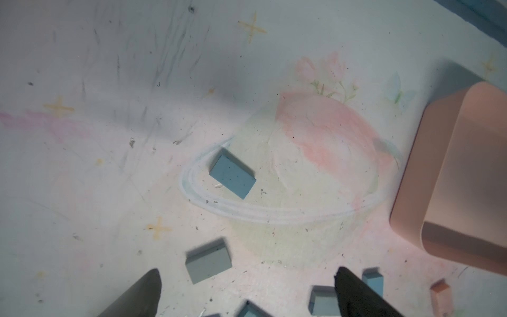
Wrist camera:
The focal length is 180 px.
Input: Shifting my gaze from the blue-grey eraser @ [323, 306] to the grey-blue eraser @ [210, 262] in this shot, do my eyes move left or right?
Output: left
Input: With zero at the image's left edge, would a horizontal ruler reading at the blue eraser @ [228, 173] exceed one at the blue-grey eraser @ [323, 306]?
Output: no
